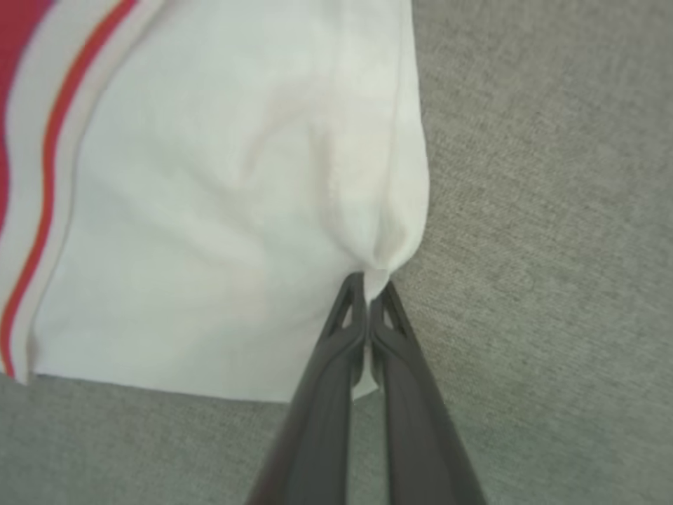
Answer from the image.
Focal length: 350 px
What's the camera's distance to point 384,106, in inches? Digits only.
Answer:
3.7
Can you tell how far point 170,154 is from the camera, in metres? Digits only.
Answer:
0.099
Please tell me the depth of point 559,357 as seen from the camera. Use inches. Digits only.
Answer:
3.9
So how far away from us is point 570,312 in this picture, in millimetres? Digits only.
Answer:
97
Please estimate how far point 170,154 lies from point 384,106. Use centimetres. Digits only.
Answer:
6.2
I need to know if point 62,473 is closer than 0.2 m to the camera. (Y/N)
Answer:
Y.
